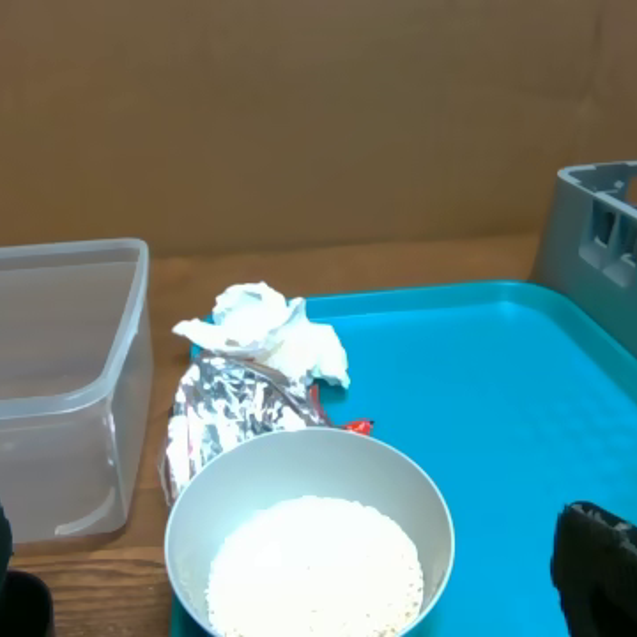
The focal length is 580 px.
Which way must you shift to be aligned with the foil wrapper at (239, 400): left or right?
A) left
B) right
A
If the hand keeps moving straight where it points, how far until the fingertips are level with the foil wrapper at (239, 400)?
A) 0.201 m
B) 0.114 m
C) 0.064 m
A
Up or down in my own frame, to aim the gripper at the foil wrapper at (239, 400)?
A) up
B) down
B
